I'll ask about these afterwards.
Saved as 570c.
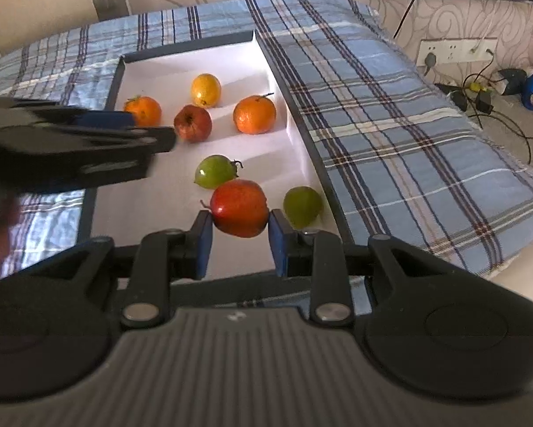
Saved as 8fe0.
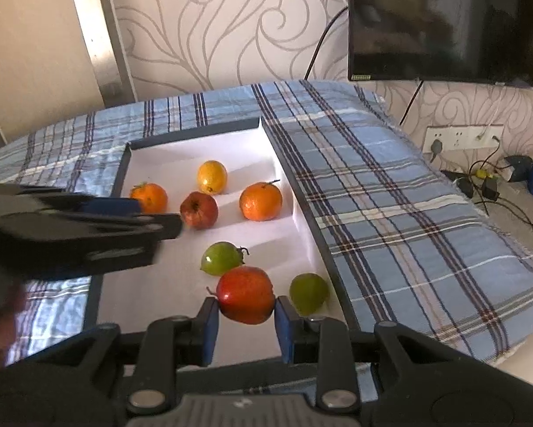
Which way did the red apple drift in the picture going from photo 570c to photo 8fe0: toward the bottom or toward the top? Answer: Toward the bottom.
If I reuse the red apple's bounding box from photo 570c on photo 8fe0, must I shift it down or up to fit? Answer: Down.
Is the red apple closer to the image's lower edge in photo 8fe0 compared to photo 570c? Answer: Yes.
